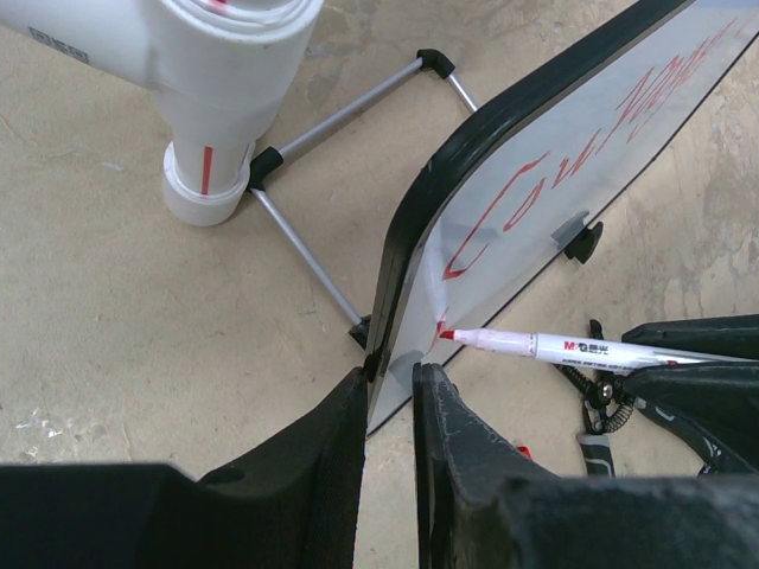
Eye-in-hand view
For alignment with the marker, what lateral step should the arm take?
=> Right 6.8 centimetres.
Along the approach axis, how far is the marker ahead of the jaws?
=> 1.8 centimetres.
